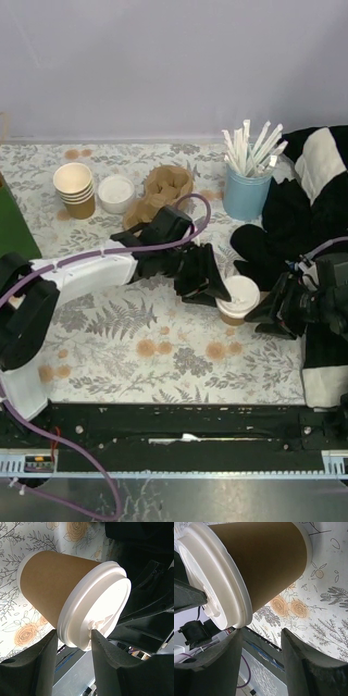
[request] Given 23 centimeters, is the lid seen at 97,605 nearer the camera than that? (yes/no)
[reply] yes
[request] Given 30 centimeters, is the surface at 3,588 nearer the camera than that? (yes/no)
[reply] yes
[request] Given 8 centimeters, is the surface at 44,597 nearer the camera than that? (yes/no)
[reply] no
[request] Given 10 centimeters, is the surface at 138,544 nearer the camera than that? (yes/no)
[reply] no
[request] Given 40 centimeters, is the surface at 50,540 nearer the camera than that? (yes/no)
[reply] yes
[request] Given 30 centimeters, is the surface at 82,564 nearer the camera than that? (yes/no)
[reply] yes
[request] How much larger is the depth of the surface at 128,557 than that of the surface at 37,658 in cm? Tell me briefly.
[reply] By about 20 centimeters.
